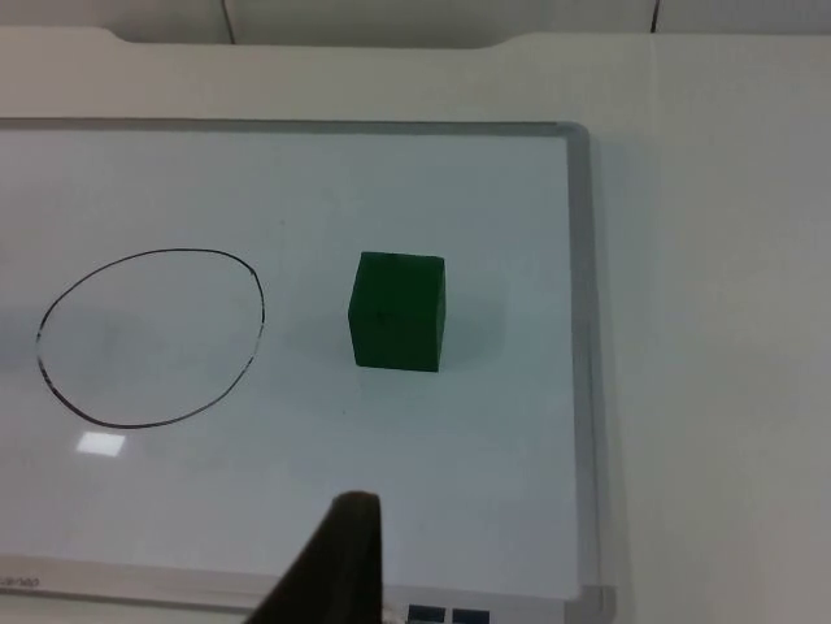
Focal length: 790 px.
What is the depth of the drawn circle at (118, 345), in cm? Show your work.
Actual span ≈ 14.2 cm
Endpoints: (37, 362), (264, 316)
Span in the image = √((264 - 37)² + (362 - 316)²) = 232 px
Depth = focal length × actual span / span in the image = 790 × 14.2 / 232 = 48.4 cm
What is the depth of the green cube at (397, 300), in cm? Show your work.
Actual span ≈ 6.7 cm
Endpoints: (392, 368), (401, 254)
Span in the image = √((401 - 392)² + (368 - 254)²) = 114 px
Depth = focal length × actual span / span in the image = 790 × 6.7 / 114 = 46.4 cm
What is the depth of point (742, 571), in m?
0.385
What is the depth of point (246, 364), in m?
0.483
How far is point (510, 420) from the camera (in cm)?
44.5
